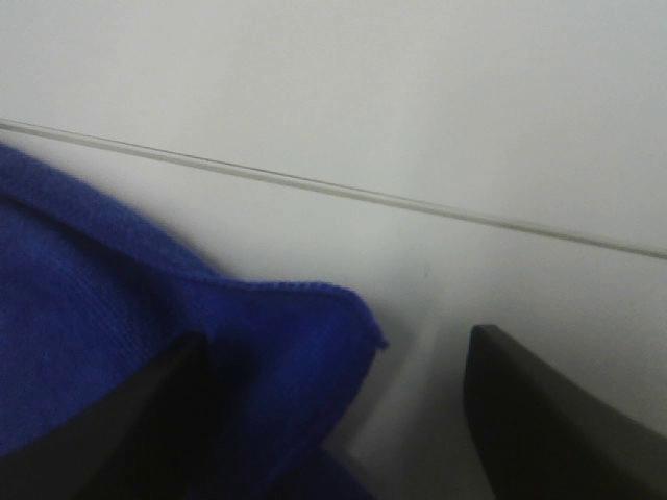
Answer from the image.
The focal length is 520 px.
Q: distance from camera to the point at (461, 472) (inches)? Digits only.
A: 5.0
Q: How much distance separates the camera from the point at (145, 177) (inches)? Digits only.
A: 6.5
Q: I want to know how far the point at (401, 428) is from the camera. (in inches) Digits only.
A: 5.1
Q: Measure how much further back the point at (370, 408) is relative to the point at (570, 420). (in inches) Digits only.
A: 2.1
